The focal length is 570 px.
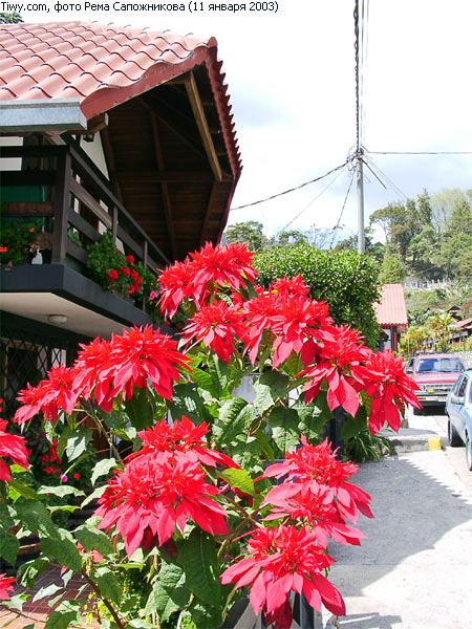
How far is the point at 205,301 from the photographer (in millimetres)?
2623

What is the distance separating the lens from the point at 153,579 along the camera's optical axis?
2.26 metres

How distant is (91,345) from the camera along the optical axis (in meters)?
1.93

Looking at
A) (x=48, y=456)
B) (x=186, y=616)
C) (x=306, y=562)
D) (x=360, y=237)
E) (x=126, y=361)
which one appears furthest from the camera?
(x=360, y=237)

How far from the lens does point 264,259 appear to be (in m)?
11.2

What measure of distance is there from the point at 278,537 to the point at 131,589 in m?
1.39

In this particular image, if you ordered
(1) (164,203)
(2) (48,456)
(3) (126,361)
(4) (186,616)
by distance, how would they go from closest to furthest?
(3) (126,361), (4) (186,616), (2) (48,456), (1) (164,203)

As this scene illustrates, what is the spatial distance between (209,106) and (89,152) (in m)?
2.27

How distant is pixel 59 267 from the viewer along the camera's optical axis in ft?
15.2

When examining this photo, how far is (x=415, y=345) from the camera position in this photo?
163 feet

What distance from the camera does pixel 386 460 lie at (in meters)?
11.0

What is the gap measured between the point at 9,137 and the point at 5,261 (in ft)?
7.29

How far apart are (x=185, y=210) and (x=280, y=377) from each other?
782 centimetres

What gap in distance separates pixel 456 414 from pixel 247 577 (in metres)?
10.8

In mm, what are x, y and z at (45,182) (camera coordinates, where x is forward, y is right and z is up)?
(5125, -1707, 1180)

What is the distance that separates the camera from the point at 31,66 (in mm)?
4691

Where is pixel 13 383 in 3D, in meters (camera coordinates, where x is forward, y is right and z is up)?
(6.39, -2.49, -0.77)

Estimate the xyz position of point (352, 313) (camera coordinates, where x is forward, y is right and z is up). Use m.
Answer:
(10.46, 2.14, 0.01)

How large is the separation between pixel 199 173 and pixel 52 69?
3.97m

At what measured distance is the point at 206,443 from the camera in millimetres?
1669

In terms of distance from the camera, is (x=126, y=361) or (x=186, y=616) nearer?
(x=126, y=361)

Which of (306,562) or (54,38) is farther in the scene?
(54,38)

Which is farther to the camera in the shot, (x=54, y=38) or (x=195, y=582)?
(x=54, y=38)
